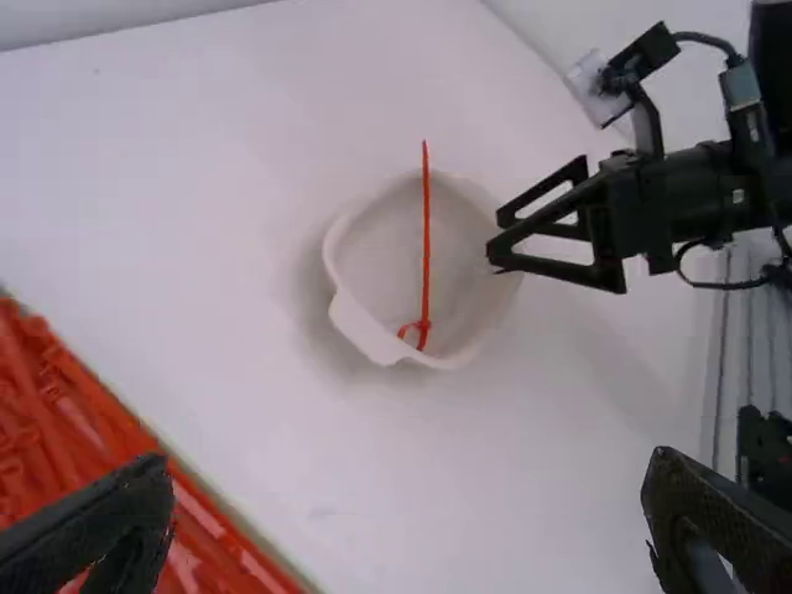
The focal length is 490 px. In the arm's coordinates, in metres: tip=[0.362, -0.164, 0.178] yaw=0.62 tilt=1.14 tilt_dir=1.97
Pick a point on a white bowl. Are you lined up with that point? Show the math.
White bowl: at (373, 250)
Spot straight below the gripper: (235, 582)
Offset right in the picture ≈ 0.064 m
Offset up in the picture ≈ 0.249 m
Picture right, in the arm's axes = (cos(yaw), sin(yaw)) = (cos(0.62), sin(0.62)) = (0.814, 0.581)
Picture up, in the arm's axes = (-sin(yaw), cos(yaw)) = (-0.581, 0.814)
Move = offset right · picture right + offset up · picture up = 0.064 · (0.814, 0.581) + 0.249 · (-0.581, 0.814) = (-0.093, 0.240) m
New position = tip + move = (0.362, -0.164) + (-0.093, 0.240) = (0.269, 0.076) m
Length of the move = √((-0.093)² + 0.240²) = 0.257 m
Lined up (within 0.02 m)? 0.257 ≥ 0.02, so no
